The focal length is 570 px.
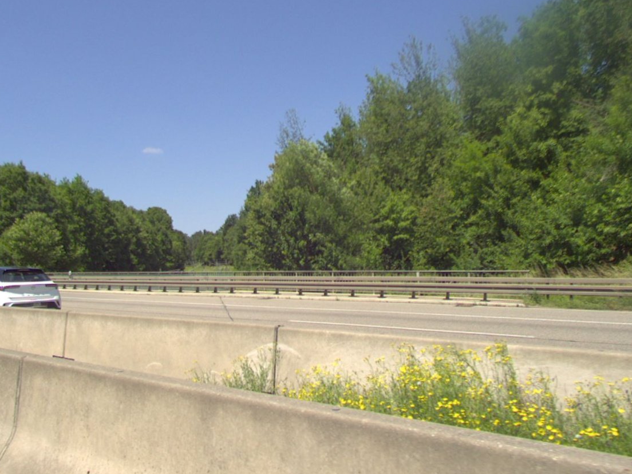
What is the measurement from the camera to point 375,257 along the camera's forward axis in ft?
106

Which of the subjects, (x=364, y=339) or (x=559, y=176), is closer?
(x=364, y=339)

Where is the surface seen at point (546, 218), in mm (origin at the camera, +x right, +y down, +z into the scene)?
(11146, -808, 29659)

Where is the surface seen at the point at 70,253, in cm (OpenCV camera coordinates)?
(-2548, 159, 5652)

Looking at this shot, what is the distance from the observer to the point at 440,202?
120ft

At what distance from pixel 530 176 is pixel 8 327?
28.7 m

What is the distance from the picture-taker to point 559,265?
28.4 metres

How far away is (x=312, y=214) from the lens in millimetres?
33688

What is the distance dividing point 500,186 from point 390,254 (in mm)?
8222

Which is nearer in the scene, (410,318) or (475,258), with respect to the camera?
(410,318)

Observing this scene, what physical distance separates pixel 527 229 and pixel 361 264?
8.67m

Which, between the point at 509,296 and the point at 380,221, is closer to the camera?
the point at 509,296

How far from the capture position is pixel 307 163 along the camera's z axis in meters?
36.5

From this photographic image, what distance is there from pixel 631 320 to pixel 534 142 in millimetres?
22530

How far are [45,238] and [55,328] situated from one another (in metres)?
46.1

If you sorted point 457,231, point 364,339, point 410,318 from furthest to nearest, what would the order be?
point 457,231
point 410,318
point 364,339

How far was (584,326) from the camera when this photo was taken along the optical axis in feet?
43.0

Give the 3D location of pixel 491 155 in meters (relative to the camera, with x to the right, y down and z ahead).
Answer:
(10.27, -4.63, 35.83)

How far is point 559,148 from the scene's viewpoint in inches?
1414

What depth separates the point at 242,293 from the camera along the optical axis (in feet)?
92.2

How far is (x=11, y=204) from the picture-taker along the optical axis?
172 ft

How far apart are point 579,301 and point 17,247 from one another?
4338 cm

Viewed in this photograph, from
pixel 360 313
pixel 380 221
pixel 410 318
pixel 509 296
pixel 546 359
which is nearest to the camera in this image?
pixel 546 359
